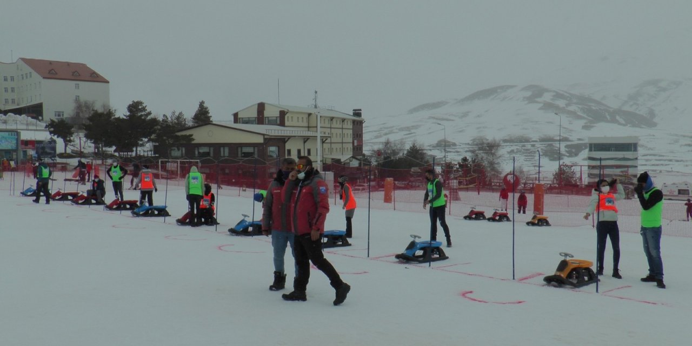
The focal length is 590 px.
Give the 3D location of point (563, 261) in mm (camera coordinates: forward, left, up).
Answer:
(8352, -3084, -1253)

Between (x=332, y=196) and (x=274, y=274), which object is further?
(x=332, y=196)

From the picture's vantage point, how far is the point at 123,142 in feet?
182

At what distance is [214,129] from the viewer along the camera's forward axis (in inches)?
2483

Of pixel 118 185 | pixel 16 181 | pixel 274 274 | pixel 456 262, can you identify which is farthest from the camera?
pixel 16 181

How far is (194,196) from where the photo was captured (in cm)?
1455

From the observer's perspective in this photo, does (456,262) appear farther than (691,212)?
No

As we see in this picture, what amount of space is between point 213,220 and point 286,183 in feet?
28.7

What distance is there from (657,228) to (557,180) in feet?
79.8

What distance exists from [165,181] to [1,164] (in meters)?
13.3

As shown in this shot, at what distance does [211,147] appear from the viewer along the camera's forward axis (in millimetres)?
63250

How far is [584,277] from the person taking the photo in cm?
846

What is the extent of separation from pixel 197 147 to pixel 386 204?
41.8m

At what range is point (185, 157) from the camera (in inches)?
2462

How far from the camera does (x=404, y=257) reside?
33.0 ft

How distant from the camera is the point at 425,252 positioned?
10273 millimetres

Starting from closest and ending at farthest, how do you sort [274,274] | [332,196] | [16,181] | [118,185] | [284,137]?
[274,274]
[118,185]
[332,196]
[16,181]
[284,137]

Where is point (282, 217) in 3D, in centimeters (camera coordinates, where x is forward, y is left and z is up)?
(694, 75, -53)

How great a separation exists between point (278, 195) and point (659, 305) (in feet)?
15.8

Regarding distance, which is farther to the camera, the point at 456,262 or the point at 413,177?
the point at 413,177

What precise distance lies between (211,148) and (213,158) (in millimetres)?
2283

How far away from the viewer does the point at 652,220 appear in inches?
334

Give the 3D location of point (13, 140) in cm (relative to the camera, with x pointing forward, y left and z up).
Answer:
(5159, 2914, 286)
